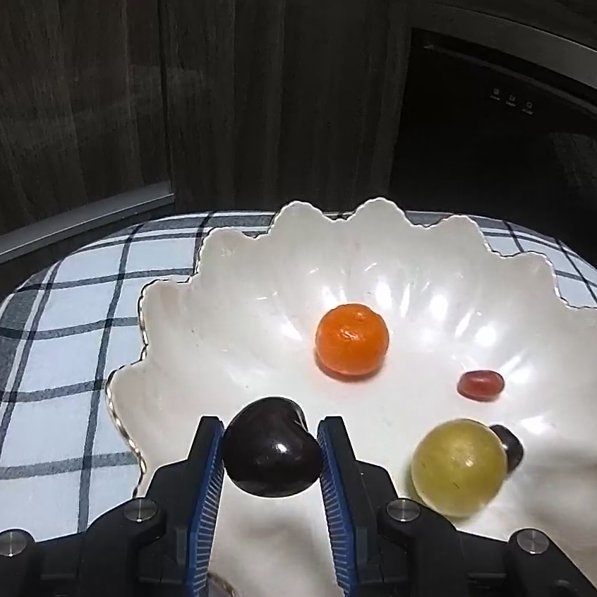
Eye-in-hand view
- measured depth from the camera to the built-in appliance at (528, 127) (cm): 47.2
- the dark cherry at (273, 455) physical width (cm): 2.4
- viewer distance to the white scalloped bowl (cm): 25.6
